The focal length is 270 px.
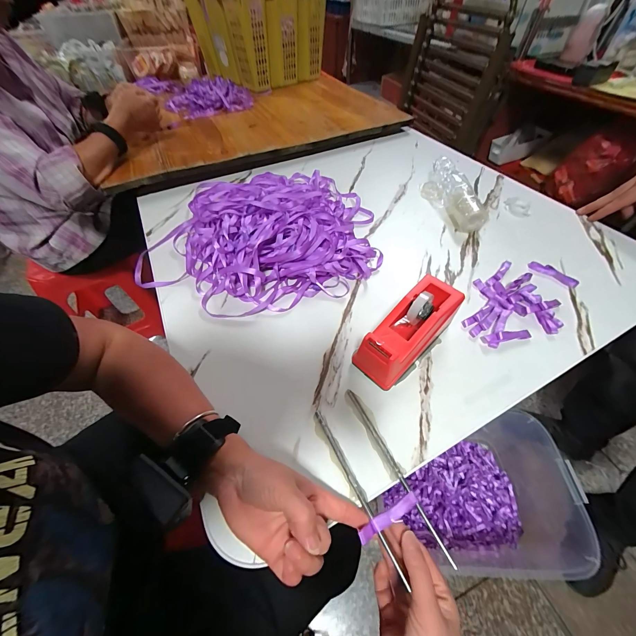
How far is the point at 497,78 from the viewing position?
1026 millimetres

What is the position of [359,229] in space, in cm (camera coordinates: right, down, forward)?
(8.3, -17.6, 53.4)

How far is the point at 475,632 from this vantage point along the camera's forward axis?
67.9 cm

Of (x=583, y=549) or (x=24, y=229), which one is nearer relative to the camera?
(x=583, y=549)

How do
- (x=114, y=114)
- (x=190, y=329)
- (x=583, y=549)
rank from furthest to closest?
(x=114, y=114)
(x=583, y=549)
(x=190, y=329)

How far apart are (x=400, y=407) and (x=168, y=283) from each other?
16.75 inches

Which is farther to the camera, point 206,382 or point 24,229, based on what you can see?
point 24,229

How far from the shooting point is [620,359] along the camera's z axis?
62.1 centimetres

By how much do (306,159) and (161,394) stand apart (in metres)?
0.702

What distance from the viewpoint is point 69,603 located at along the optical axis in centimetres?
17.5

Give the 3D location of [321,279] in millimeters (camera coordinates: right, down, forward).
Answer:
(6, -65, 452)

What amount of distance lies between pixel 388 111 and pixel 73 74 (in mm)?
1266

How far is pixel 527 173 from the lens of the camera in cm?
124.4

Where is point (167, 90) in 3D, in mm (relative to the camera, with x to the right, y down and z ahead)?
(-599, -905, 1063)

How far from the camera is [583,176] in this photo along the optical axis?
0.979 m

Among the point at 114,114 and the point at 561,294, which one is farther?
the point at 114,114

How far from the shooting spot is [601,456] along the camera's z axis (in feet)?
3.110

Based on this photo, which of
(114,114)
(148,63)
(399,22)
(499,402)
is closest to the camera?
(499,402)

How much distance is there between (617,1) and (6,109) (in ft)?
6.673

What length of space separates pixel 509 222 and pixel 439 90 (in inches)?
49.79

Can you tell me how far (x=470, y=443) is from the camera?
0.924 meters

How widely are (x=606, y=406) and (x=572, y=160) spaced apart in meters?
0.870

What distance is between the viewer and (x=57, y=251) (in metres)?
0.718
